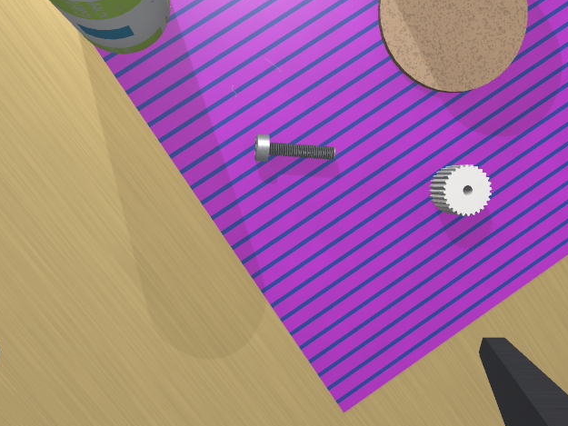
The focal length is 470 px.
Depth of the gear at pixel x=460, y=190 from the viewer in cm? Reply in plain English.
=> I'd estimate 27.2 centimeters.
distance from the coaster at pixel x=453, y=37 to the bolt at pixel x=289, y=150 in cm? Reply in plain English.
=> About 12.0 centimeters, straight-line.
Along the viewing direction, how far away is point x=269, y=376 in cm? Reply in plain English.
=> I'd say 28.6 centimeters.
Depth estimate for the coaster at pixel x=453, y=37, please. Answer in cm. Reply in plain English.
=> About 28.1 centimeters.
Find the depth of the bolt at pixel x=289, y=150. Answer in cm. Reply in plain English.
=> That's 26.7 centimeters.
